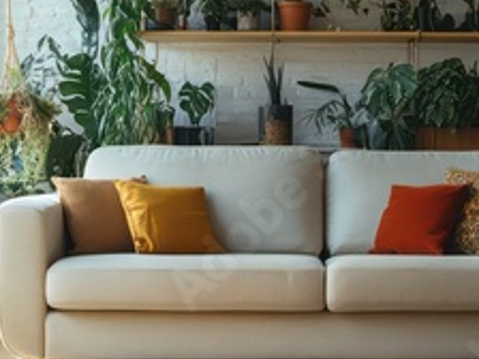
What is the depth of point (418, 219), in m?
4.13
